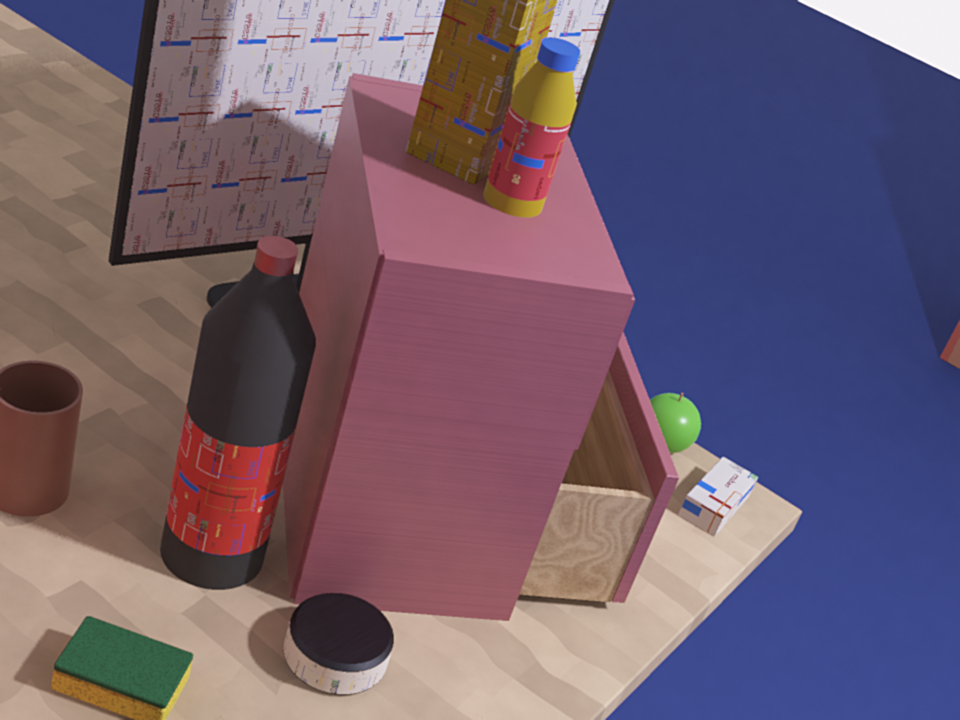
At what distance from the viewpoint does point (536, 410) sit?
45.14 inches

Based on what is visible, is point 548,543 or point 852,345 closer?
point 548,543

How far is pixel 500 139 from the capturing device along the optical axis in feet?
3.711

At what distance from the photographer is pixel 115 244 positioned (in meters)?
1.352

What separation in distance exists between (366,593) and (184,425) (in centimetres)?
21.3

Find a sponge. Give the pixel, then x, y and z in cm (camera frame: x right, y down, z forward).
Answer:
(122,670), at (-26.5, 23.0, 109.4)

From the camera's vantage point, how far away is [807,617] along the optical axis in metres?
2.660

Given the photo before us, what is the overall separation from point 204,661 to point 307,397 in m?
0.246

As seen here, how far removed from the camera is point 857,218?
4123mm

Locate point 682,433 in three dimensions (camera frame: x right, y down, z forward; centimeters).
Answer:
(20.8, 7.5, 151.5)

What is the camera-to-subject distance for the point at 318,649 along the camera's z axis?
1152 mm

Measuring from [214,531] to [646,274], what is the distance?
246.0cm

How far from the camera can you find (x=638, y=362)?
321.2 centimetres

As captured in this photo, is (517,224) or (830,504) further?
(830,504)

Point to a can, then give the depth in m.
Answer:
(338, 643), 1.162 m

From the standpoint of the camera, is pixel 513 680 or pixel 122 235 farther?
pixel 122 235

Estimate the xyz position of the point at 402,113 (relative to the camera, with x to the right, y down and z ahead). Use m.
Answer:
(-0.065, -0.207, 1.242)

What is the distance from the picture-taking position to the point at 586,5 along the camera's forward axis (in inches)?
59.18

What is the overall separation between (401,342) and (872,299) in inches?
112.63
